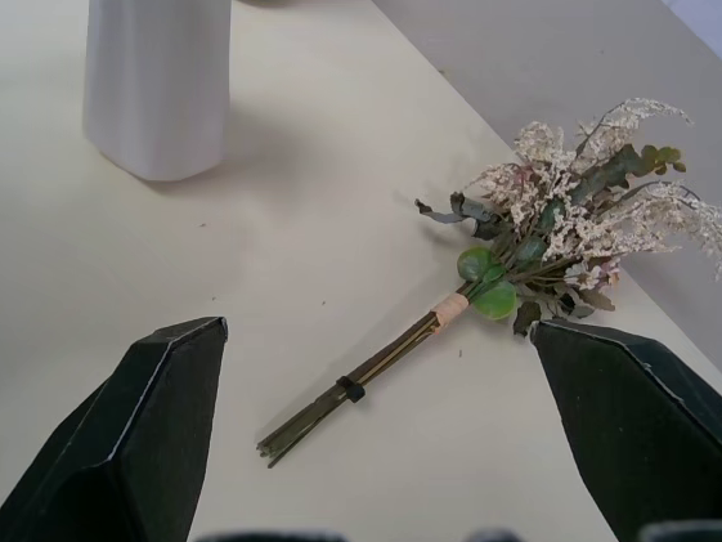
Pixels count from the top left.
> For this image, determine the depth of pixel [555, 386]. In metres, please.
0.099
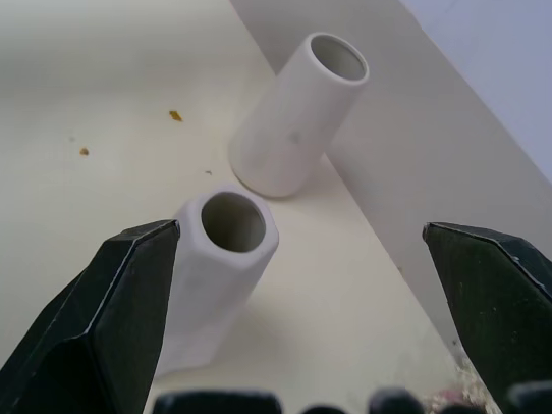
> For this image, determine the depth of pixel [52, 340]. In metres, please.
0.058
